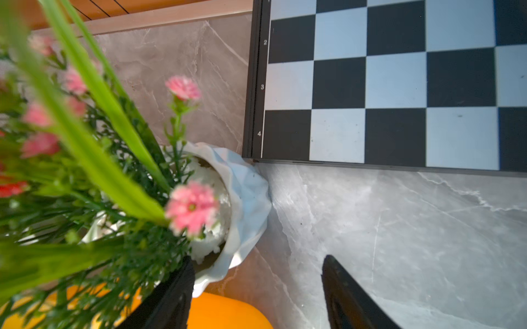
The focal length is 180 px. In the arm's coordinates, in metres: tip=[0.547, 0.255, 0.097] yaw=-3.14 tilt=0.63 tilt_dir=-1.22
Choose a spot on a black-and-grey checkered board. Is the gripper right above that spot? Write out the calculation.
Black-and-grey checkered board: pixel (396, 81)
Spot straight below the gripper: (279, 230)
Error right in the image: about 0.085 m
Error up in the image: about 0.105 m
Image right, in the arm's axes = (cos(yaw), sin(yaw)) = (cos(-3.14), sin(-3.14)) = (-1.000, -0.002)
Image up, in the arm's axes = (-sin(yaw), cos(yaw)) = (0.002, -1.000)
Move = error right * image right + error up * image up = 0.085 * (-1.000, -0.002) + 0.105 * (0.002, -1.000) = (-0.085, -0.105) m
New position = tip + move = (0.547, 0.255) + (-0.085, -0.105) = (0.462, 0.150) m
Length of the move = sqrt((-0.085)^2 + (-0.105)^2) = 0.135 m
Lined up (within 0.02 m)? 0.135 >= 0.02, so no
